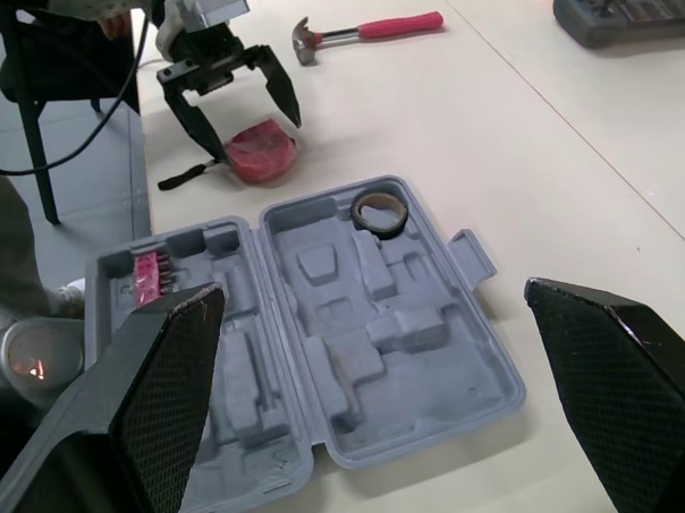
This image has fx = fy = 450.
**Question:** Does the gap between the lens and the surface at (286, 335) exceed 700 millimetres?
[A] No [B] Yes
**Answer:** A

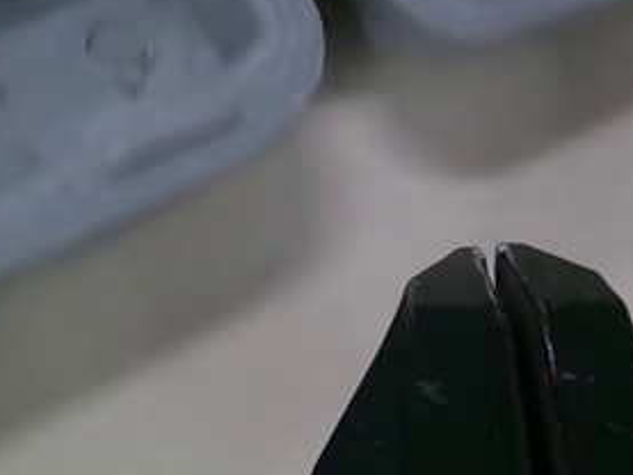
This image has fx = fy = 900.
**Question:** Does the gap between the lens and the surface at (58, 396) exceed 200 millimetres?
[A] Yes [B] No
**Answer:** B

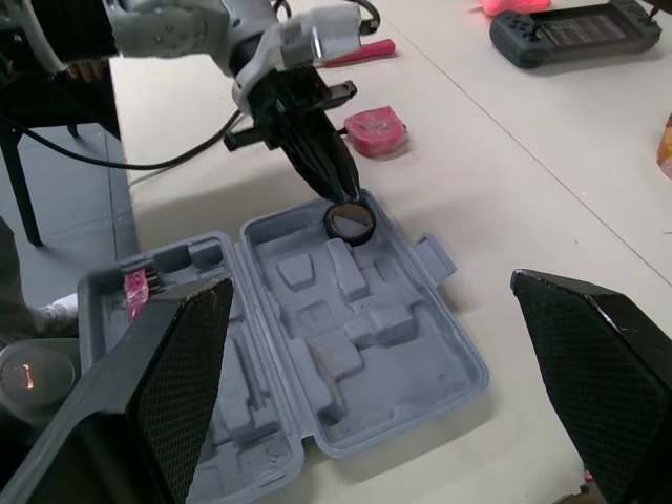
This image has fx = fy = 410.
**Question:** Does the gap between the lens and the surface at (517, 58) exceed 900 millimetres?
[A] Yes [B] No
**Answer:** B

